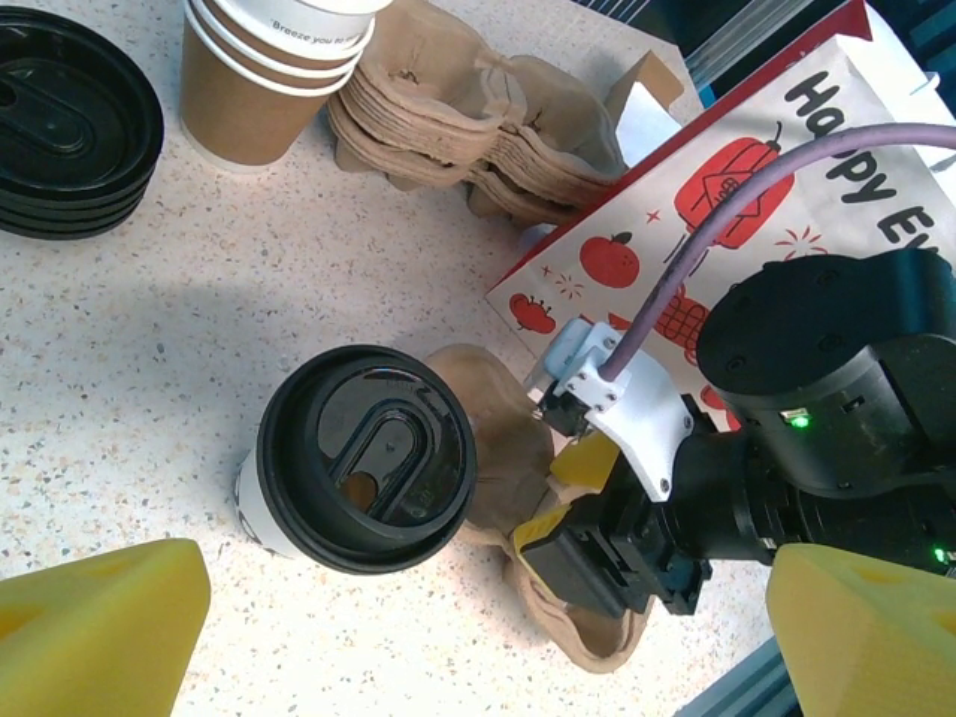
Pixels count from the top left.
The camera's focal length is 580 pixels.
[request] Gripper needs to face the cup at (244, 118). What's the shift across and up/down?
[reply] Left 130 millimeters and up 47 millimeters
[request] Estimate the straight-line distance from the gripper tips to the bag at (868, 202).
[reply] 268 millimeters
[request] What is the remaining forward travel for the fingers to reach the black lid at (366, 441)?
[reply] 107 millimeters
[request] If the end effector travels 400 millimeters straight along where it's pointed, does it stop short of the cup at (244, 118)? True or false?
[reply] False
[request] Looking at the image, does the black lid at (366, 441) sit to the right of the end effector? True or false?
[reply] False
